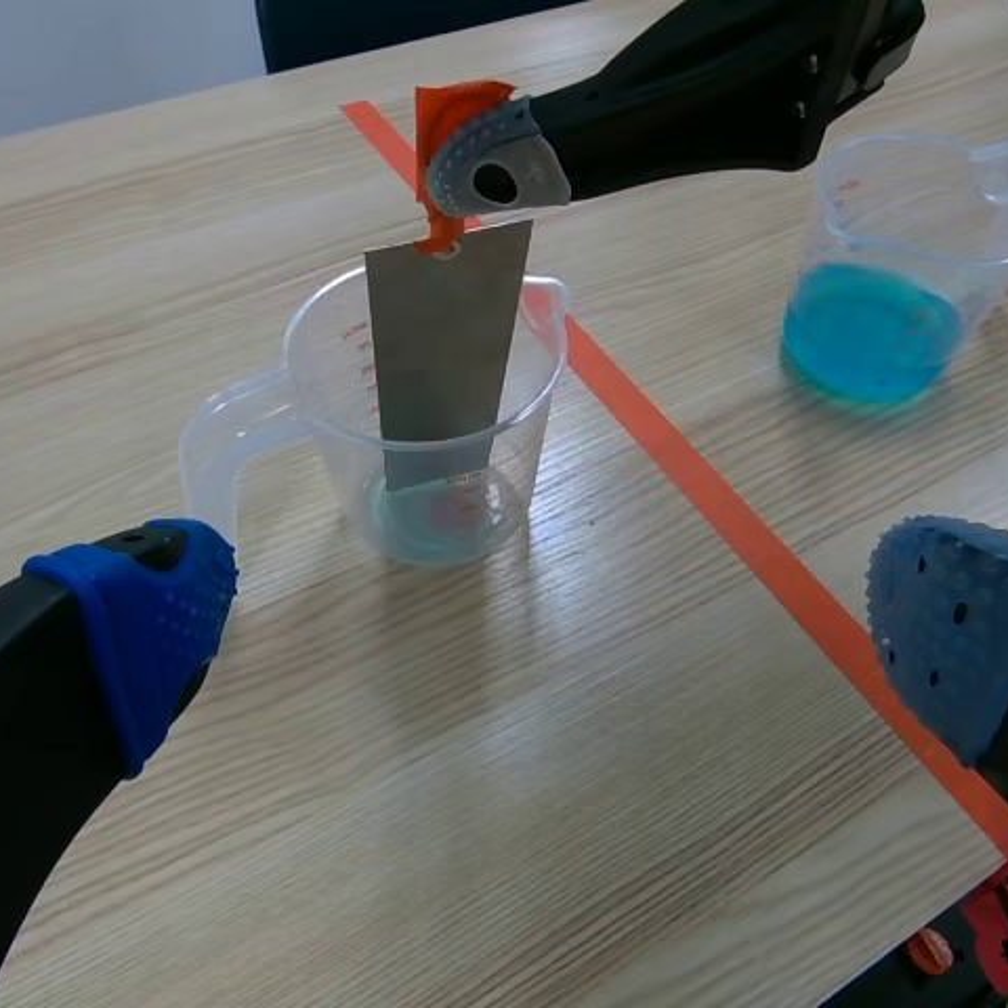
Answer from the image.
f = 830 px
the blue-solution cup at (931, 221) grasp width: 7.7cm
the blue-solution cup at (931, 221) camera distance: 36.8cm
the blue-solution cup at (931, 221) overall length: 11.2cm
